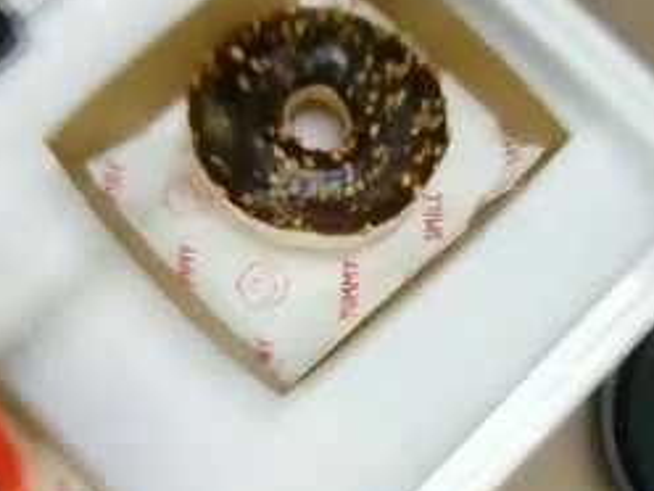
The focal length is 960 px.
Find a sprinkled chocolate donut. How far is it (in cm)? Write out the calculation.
Location: (286, 64)
Endpoints: (232, 36), (404, 208)
Size in pixels = √((404 − 232)² + (208 − 36)²) = 243 px
Actual size ≈ 8.9 cm
Depth = focal length × actual size / size in pixels = 960 × 8.9 / 243 = 35.2 cm
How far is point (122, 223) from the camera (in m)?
0.332
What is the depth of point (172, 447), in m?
0.337
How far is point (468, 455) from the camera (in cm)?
32.8
